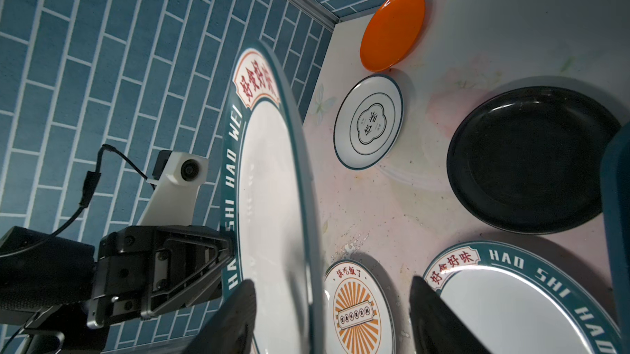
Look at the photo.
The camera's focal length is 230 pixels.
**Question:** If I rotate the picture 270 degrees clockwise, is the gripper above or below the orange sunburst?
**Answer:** below

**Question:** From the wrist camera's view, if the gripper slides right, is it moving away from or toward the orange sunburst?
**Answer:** toward

